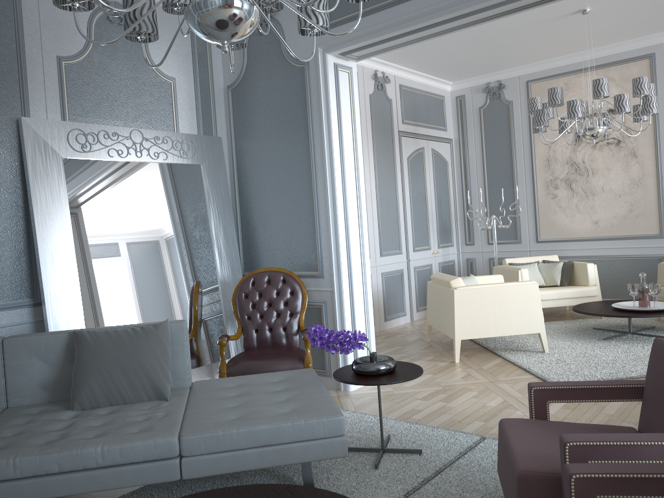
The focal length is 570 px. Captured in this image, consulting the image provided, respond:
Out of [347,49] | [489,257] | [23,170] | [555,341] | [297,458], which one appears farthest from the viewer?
[489,257]

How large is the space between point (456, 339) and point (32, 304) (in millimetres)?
2845

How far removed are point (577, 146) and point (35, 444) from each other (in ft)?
19.2

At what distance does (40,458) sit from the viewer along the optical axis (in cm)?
193

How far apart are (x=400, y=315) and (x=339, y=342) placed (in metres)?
3.49

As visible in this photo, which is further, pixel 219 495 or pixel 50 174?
pixel 50 174

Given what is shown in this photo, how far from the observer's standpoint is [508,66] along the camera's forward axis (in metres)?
6.45

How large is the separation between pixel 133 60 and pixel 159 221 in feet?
3.50

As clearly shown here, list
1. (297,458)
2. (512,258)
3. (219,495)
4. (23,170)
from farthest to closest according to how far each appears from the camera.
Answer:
(512,258), (23,170), (297,458), (219,495)

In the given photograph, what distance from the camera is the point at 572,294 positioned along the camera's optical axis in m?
5.52

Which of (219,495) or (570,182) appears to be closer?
(219,495)

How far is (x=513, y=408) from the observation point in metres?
3.18

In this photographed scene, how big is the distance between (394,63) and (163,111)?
295cm

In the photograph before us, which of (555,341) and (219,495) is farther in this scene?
(555,341)

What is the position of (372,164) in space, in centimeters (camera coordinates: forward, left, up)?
(580, -41, 75)

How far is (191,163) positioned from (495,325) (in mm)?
2522

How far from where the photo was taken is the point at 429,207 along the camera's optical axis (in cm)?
664

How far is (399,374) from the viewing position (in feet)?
8.38

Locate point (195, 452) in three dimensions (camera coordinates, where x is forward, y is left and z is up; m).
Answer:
(2.03, 0.48, -0.76)

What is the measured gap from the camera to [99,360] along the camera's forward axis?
97.2 inches

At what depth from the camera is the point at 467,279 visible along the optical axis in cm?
492

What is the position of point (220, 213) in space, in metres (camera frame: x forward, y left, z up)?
(4.11, 0.80, 0.18)

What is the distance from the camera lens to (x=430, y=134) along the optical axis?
6.72m
